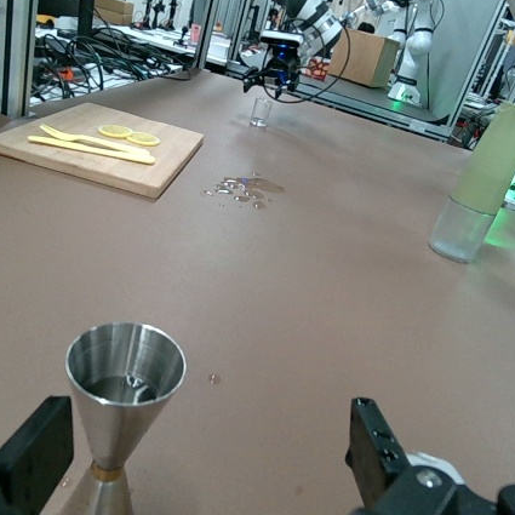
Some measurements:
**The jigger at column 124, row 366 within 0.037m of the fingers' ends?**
Nope.

